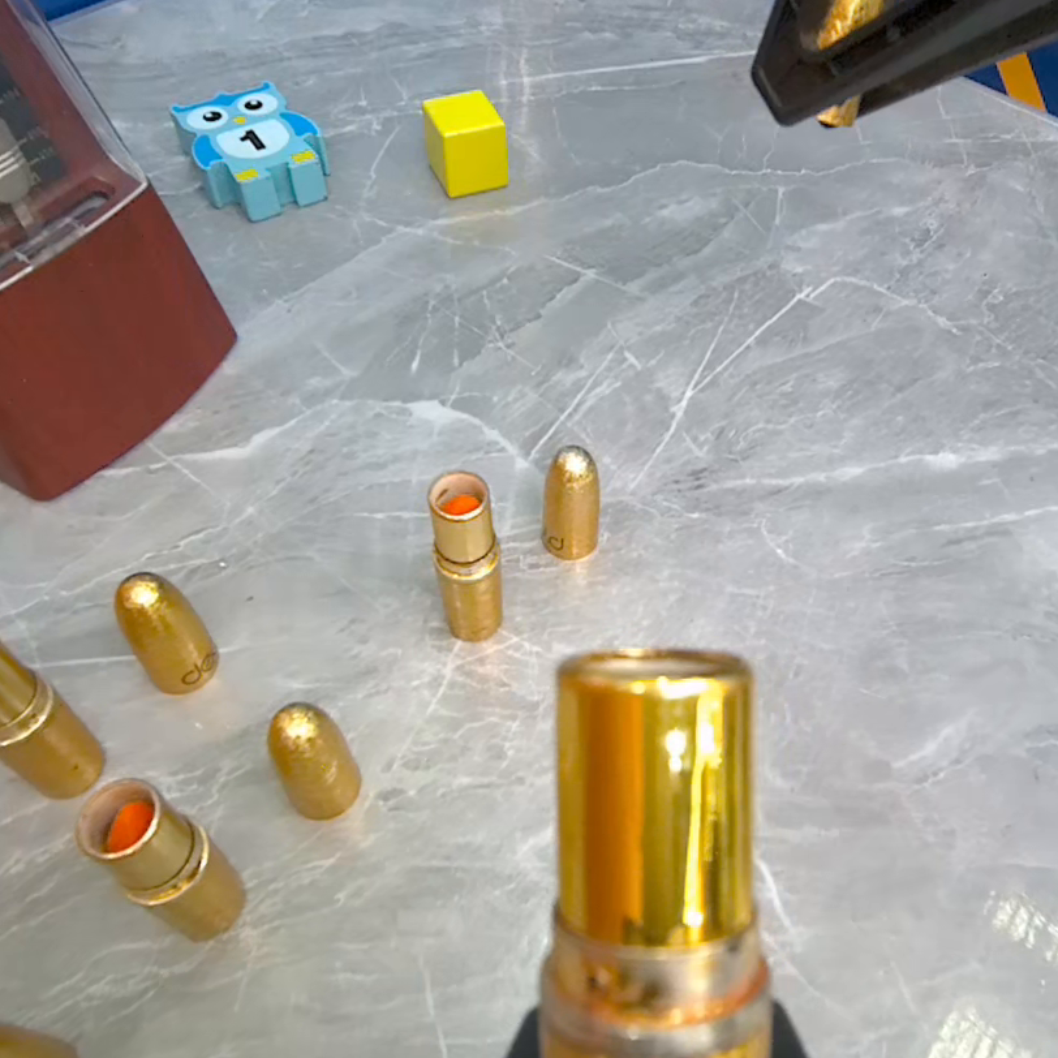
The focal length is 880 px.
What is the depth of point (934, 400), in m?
0.359
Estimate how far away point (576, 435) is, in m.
0.331
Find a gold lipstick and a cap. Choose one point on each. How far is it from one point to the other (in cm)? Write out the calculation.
Gold lipstick: pixel (654, 985), depth: about 6.4 cm
Cap: pixel (654, 714), depth: about 6.3 cm
Offset across the image: about 1.9 cm
Depth offset = 6.4 - 6.3 = 0.1 cm
Distance = sqrt(offset across the image^2 + depth offset^2) = sqrt(1.9^2 + 0.1^2) = 1.9 cm
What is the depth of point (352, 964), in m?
0.223
